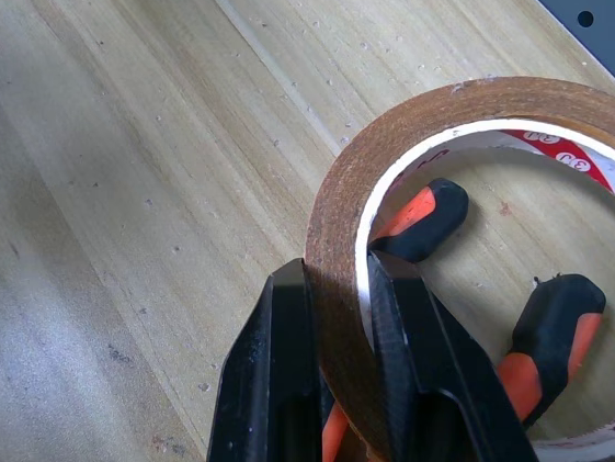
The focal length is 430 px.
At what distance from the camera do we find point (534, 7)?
0.16 m

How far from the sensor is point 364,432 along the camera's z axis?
0.09 m

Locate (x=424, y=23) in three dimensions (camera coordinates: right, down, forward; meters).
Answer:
(0.042, -0.074, 0.154)

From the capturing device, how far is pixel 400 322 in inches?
2.85

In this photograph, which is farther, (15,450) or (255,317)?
(15,450)

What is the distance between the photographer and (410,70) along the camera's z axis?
148 millimetres

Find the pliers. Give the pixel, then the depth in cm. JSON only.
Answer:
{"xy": [556, 318], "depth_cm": 11.0}

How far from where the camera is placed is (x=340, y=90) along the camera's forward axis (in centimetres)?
14.4

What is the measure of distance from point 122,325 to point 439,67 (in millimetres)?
131

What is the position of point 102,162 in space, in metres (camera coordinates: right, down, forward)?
(-0.063, -0.021, 0.131)

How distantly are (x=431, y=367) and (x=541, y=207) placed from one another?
0.09 m

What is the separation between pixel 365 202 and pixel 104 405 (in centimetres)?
8.6

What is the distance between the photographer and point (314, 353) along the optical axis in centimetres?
6.8

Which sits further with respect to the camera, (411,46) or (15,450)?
(411,46)

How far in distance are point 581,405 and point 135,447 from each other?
0.396 ft

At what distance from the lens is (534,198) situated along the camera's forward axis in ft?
0.45

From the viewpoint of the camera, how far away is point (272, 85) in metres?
0.14

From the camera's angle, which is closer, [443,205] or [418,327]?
[418,327]

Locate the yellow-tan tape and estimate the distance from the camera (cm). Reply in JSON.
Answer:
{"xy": [476, 114], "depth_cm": 11.2}
